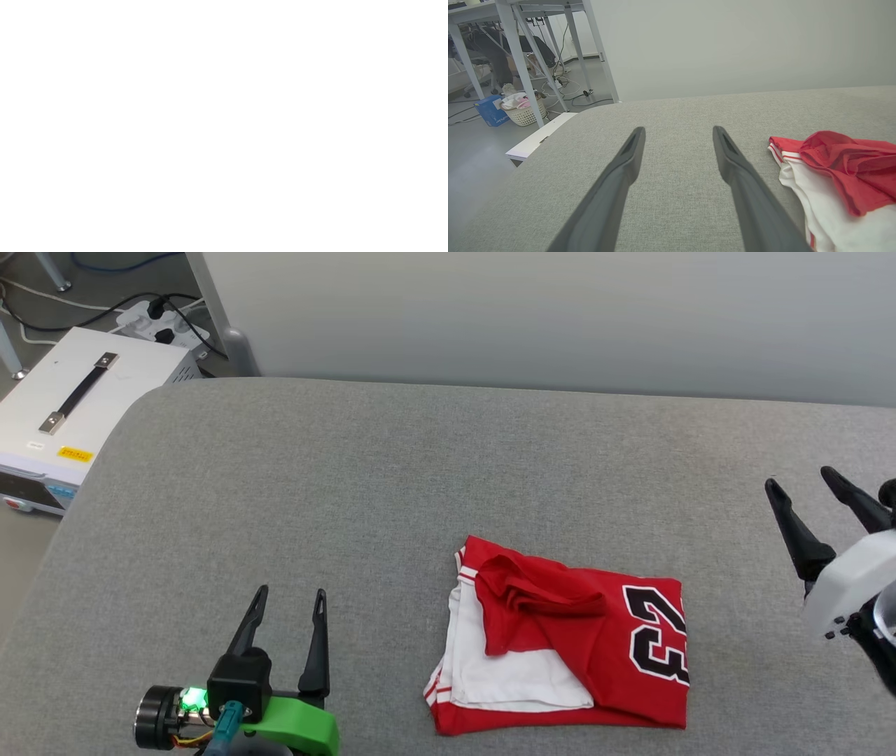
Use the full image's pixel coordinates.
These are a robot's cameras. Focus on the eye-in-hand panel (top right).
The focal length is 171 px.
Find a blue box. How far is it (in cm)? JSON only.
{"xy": [491, 110], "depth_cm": 124.4}
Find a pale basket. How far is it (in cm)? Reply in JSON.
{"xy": [523, 112], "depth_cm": 116.6}
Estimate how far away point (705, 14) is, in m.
0.547
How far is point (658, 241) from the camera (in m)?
0.181
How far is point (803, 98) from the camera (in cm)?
39.2
